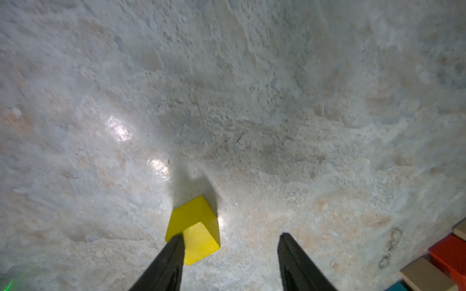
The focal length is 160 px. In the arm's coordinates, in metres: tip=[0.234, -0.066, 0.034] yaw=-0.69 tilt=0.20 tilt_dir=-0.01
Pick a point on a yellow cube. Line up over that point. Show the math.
Yellow cube: pixel (194, 227)
Where the gripper would land: (224, 208)
Error right in the image: about -0.020 m
Error up in the image: about 0.009 m (as if seen from straight overhead; perspective puts the point's pixel below the landing spot)
Image right, in the arm's axes = (cos(yaw), sin(yaw)) = (cos(-0.69), sin(-0.69)) = (0.771, -0.637)
Image up, in the arm's axes = (-sin(yaw), cos(yaw)) = (0.637, 0.771)
Move = error right * image right + error up * image up = -0.020 * (0.771, -0.637) + 0.009 * (0.637, 0.771) = (-0.010, 0.020) m
New position = tip + move = (0.234, -0.066) + (-0.010, 0.020) = (0.224, -0.046) m
Distance to move = sqrt((-0.010)^2 + 0.020^2) = 0.022 m
Lined up before moving (within 0.02 m)? 0.022 >= 0.02, so no
